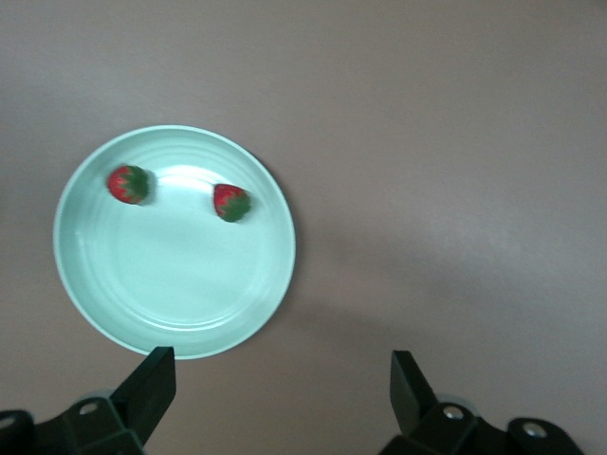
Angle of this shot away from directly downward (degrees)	7
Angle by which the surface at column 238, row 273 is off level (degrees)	4
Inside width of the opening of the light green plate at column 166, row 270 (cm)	19.1
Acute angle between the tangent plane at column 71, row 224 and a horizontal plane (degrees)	49
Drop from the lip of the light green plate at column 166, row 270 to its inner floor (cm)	2.3
